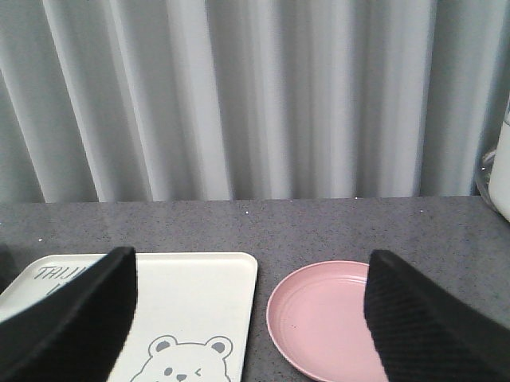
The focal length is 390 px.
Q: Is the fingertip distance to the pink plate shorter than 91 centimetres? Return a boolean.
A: true
